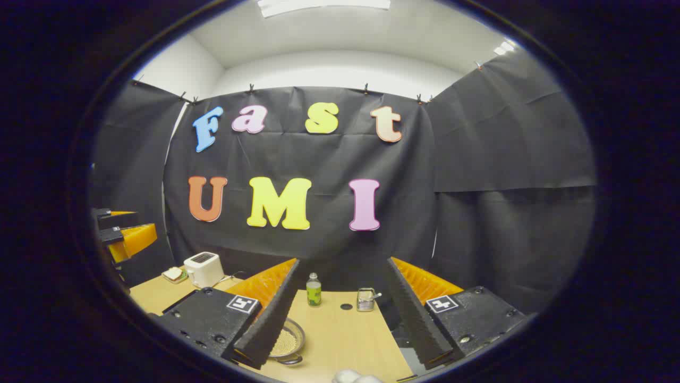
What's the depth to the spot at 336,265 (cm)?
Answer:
Roughly 85.5 cm from the viewpoint.
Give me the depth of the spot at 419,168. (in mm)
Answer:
The spot at 419,168 sits about 933 mm away.
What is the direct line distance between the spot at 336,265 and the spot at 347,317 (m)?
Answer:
~0.356 m
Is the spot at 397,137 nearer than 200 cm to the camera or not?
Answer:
Yes.
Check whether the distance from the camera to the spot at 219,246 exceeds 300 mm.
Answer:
Yes.
